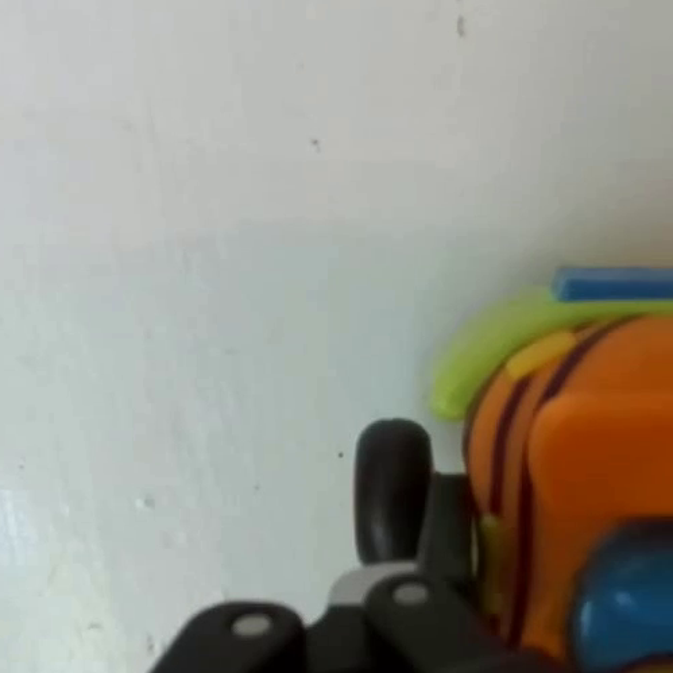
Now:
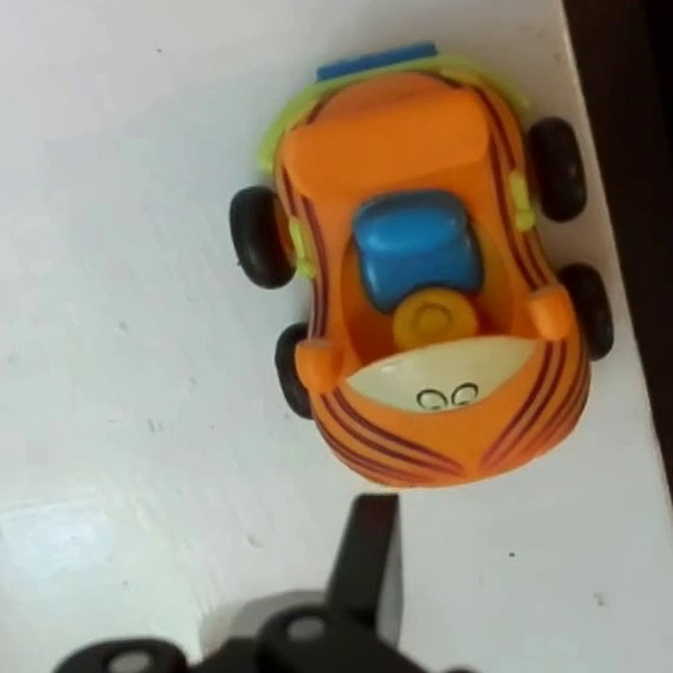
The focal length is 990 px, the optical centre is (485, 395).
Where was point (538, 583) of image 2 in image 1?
out of view
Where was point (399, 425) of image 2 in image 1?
out of view
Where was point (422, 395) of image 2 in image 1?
out of view
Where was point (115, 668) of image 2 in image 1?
on the gripper
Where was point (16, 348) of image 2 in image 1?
out of view
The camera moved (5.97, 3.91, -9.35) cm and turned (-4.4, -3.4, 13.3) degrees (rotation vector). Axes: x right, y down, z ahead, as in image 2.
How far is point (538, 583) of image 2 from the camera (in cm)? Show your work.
Match in image 1: out of view, so can't triangulate
Depth by eye ≈ 33.6 cm
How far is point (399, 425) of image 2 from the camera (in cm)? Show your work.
Match in image 1: out of view, so can't triangulate
Depth by eye ≈ 24.7 cm
